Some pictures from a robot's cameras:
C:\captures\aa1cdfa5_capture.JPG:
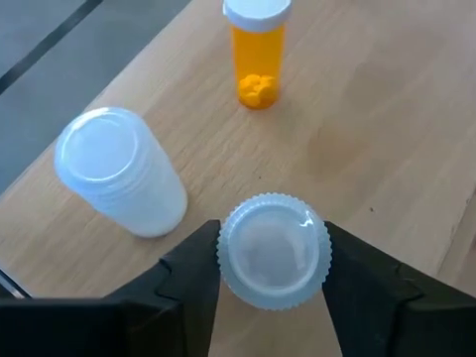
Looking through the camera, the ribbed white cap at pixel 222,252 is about 9 centimetres away.
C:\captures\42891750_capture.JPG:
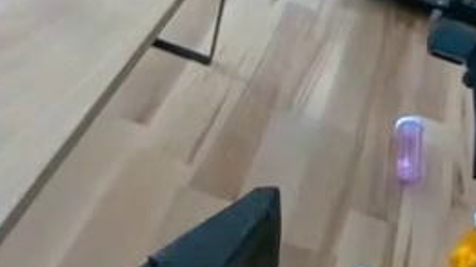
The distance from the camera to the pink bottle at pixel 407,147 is 53 centimetres.
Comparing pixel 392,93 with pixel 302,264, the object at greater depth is pixel 392,93.
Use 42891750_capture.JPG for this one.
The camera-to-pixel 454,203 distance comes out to 51 centimetres.
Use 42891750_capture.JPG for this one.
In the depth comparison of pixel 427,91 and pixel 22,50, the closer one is pixel 22,50.
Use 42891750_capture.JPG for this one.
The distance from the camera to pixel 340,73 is 60 centimetres.
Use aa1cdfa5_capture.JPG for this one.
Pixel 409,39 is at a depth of 19 centimetres.
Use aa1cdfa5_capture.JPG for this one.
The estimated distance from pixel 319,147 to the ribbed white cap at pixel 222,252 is 10 centimetres.
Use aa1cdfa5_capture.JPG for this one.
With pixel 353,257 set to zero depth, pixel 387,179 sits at 8 centimetres.
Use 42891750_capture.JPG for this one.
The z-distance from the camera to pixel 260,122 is 54 centimetres.
